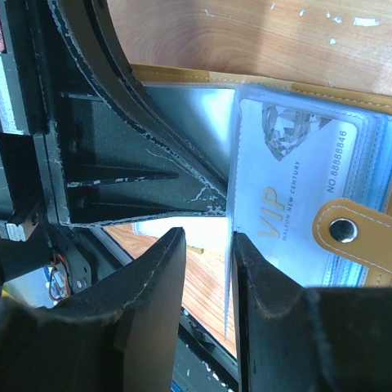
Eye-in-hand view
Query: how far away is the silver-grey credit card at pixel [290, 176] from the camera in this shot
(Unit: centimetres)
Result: approx. 14.6 cm
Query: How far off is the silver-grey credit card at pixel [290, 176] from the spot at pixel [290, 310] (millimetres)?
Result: approx. 112 mm
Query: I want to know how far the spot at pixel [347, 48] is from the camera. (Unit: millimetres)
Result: approx. 127 mm
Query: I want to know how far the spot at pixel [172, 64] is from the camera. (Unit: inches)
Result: approx. 7.9 in
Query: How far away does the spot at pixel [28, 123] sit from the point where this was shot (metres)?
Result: approx. 0.128 m
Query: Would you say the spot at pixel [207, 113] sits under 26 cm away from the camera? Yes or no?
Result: yes
